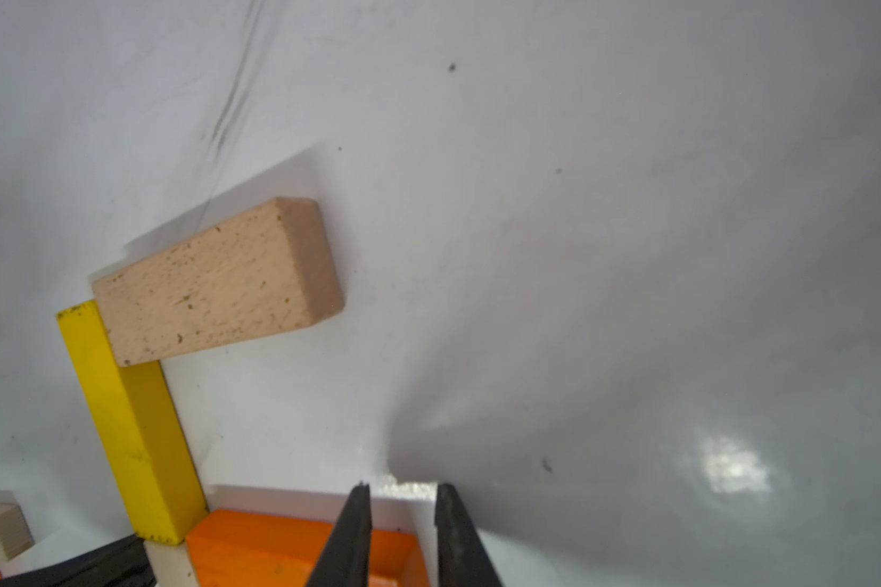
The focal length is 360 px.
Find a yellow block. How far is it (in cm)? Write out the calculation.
Position in the image: (126, 393)
Edges: (93, 301), (181, 541)
Apparent size = √((181 − 93)² + (541 − 301)²) = 256 px
Real size ≈ 8.6 cm
Depth = focal length × real size ÷ apparent size = 360 × 8.6 ÷ 256 = 12.1 cm
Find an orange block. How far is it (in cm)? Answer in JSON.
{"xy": [254, 553], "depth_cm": 11.3}
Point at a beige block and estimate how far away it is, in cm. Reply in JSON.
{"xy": [247, 282], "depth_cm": 8.9}
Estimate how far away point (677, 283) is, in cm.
6.5
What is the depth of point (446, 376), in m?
0.089
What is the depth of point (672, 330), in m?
0.067
